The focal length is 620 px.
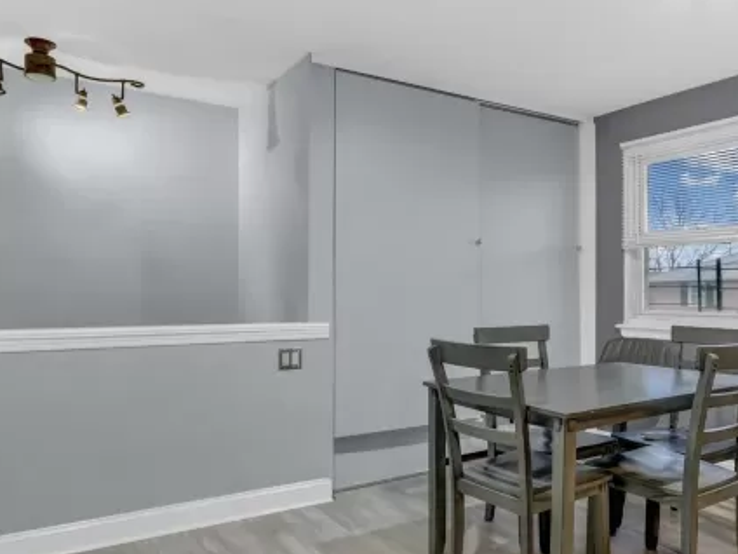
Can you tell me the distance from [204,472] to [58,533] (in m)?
0.65

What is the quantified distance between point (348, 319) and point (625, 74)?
7.25ft

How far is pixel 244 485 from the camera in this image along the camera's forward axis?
332cm

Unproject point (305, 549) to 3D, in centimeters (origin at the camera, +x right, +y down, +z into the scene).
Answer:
(-27, 122, 283)

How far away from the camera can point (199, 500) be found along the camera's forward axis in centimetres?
321

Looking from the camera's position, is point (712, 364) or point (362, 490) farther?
point (362, 490)

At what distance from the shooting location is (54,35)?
11.0 feet

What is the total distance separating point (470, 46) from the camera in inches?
129

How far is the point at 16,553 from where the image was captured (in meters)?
2.84

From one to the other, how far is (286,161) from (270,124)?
1.22ft

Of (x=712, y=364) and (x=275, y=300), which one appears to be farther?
(x=275, y=300)

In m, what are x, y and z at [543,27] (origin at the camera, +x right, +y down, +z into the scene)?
(0.87, -1.23, 3.01)

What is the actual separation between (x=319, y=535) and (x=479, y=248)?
2035 millimetres

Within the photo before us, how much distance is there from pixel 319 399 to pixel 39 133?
2.32 meters

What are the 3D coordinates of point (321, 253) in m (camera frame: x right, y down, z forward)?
(-0.25, -0.13, 3.56)

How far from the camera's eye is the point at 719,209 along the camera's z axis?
3.68 metres

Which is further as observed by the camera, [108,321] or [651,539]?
[108,321]

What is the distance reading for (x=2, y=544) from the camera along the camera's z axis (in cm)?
282

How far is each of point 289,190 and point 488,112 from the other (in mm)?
1504

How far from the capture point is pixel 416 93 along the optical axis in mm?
3875

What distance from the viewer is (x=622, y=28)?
117 inches

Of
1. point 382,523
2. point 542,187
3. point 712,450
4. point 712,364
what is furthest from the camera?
point 542,187

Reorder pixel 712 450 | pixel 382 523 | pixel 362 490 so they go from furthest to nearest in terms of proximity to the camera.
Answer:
pixel 362 490 > pixel 382 523 > pixel 712 450
